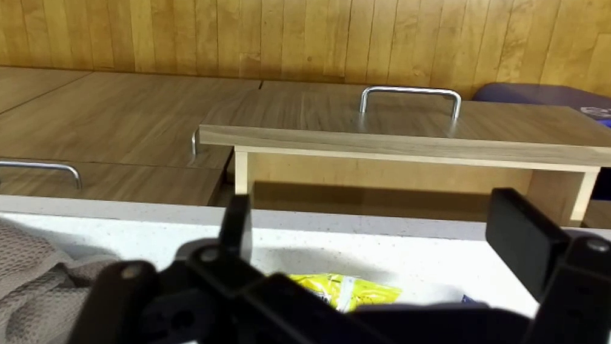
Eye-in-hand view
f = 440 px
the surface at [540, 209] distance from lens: 20.4 inches
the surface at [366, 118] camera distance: 20.2 inches
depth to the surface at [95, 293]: 3.9 inches
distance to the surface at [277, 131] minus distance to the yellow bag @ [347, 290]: 2.6 inches
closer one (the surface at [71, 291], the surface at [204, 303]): the surface at [204, 303]
